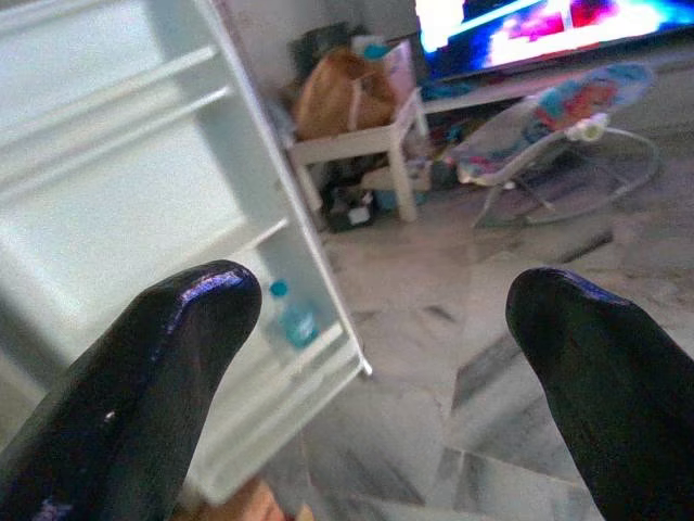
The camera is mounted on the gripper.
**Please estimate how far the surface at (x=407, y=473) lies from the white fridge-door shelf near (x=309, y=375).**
35.2 cm

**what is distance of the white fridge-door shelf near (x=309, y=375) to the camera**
77.1 cm

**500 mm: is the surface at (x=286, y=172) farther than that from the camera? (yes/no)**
yes

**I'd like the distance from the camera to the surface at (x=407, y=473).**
92.9 cm

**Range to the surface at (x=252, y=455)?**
73.1 cm

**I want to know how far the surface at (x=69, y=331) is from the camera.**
54.9 cm

